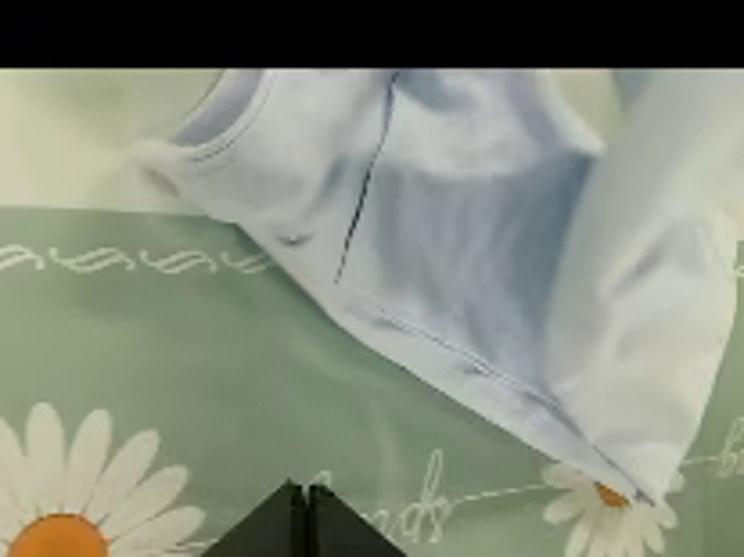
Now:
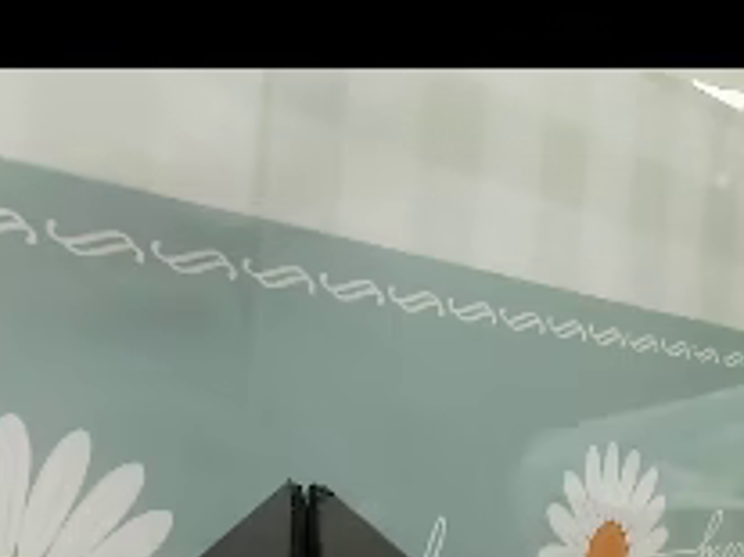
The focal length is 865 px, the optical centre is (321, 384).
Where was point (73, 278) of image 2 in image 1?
[79, 290]
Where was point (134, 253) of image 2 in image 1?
[126, 263]
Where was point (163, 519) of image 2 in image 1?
[181, 472]
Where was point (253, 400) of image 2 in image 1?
[245, 368]
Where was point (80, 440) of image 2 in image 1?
[102, 416]
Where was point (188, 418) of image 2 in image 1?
[190, 389]
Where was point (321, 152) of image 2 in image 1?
[282, 151]
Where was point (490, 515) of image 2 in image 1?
[487, 443]
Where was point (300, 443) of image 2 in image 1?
[293, 399]
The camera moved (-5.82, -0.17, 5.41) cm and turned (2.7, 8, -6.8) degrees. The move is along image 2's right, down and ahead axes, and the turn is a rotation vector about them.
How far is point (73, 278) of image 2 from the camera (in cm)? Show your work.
In image 1: (79, 290)
Lens distortion: small
With the camera's turn undone = (79, 290) rotated by (-2.7, -8, 6.8) degrees = (-44, 291)
Shift in x = -44 - 73 = -117 px
Pixels from centre = -44 - 321 = -365 px
Depth = (focal length * move right - pixels from centre * move ahead) / shift = (865 * (-5.82) - (-365) * 5.41) / (-117) = (-5034.3 - (-1974.65)) / (-117) = -3059.65 / (-117) = 26.2 cm
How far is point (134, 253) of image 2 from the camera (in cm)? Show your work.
In image 1: (126, 263)
Lens distortion: small
With the camera's turn undone = (126, 263) rotated by (-2.7, -8, 6.8) degrees = (10, 270)
Shift in x = 10 - 134 = -124 px
Pixels from centre = 10 - 321 = -311 px
Depth = (focal length * move right - pixels from centre * move ahead) / shift = (865 * (-5.82) - (-311) * 5.41) / (-124) = (-5034.3 - (-1682.51)) / (-124) = -3351.79 / (-124) = 27.0 cm
